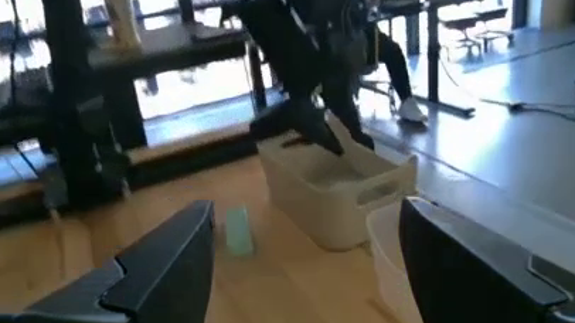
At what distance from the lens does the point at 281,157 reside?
66.3 cm

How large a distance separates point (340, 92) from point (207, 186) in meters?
0.268

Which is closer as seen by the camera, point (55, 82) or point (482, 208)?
point (482, 208)

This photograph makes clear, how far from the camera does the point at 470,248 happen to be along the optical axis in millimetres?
79

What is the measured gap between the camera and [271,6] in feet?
1.702

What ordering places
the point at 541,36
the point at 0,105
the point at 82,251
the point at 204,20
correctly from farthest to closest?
the point at 541,36, the point at 204,20, the point at 0,105, the point at 82,251

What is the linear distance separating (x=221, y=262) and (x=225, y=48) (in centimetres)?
74.4

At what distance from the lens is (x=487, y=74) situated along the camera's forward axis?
3.945 m

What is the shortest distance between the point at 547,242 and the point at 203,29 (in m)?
1.059

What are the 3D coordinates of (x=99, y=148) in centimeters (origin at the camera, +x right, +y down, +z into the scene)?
(-29.3, -2.1, 70.1)

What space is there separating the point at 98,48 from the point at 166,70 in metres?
0.210

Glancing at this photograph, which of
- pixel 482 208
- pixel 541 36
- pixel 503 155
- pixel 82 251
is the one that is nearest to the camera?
pixel 482 208

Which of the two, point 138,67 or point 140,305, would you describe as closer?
point 140,305

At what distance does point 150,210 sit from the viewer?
66.8cm

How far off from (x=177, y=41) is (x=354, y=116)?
696mm

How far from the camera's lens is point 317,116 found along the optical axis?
53.9cm

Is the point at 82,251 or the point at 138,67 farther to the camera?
the point at 138,67

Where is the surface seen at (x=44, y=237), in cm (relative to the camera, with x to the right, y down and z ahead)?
(-33.8, 10.5, 62.7)

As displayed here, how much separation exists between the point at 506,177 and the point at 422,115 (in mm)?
968

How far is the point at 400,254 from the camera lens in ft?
1.597

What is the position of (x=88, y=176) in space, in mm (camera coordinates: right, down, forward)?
(-302, 22, 683)

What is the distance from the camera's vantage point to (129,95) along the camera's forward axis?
106.5cm

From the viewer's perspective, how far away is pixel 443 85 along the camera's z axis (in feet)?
12.564
